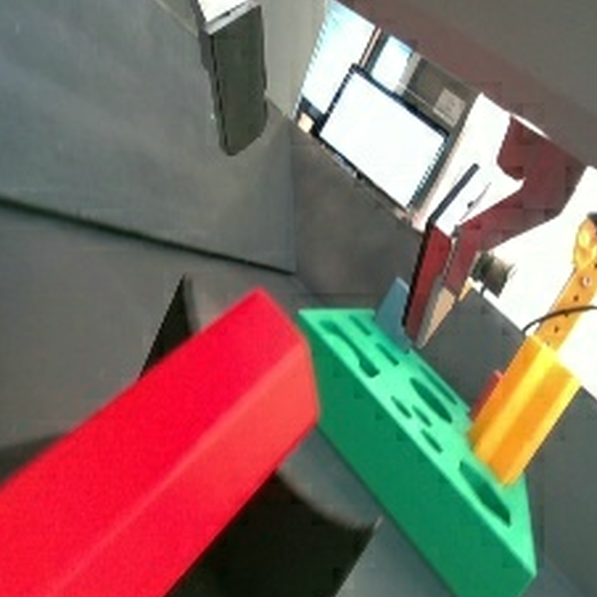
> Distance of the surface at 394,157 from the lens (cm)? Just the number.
227.8
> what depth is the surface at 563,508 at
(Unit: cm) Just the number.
46.9
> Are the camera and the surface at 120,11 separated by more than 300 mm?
yes
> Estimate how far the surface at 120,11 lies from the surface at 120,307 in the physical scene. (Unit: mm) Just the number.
243
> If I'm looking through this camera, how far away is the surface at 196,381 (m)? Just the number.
0.132
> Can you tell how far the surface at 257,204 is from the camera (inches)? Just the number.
22.6
